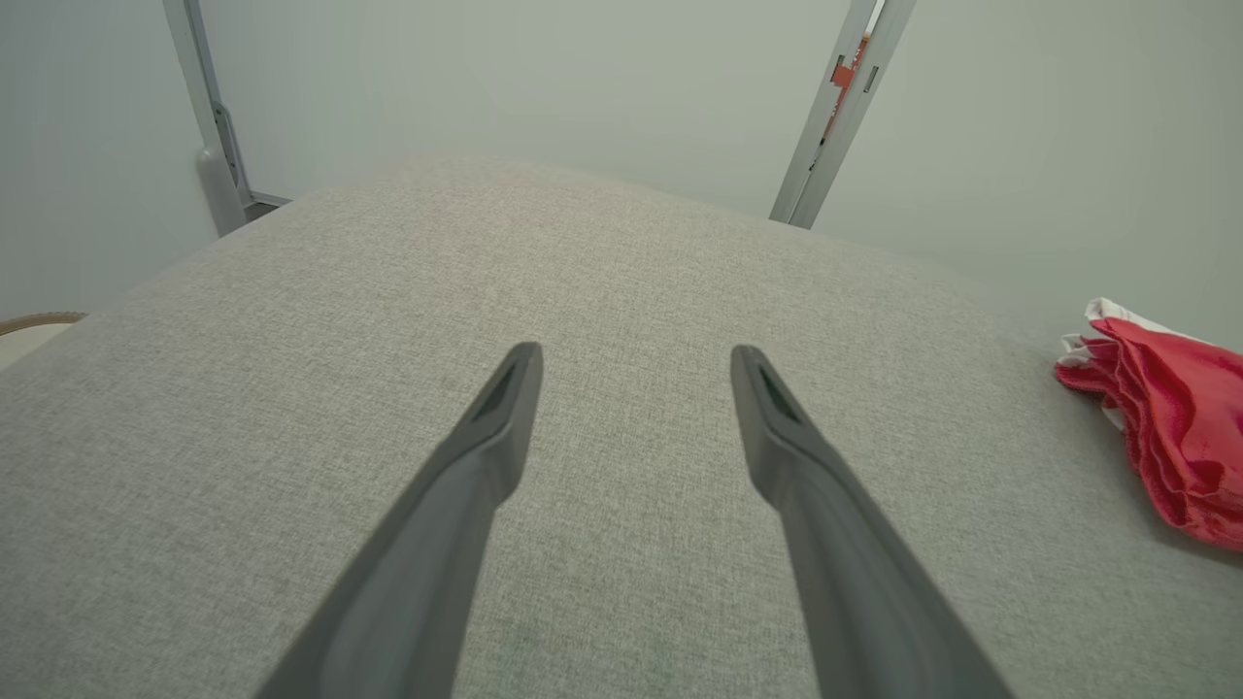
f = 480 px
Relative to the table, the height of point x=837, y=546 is 0.124 m.
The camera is 0.182 m above the table.
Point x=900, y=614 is 0.128 m above the table.
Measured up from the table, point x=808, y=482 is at 0.122 m.
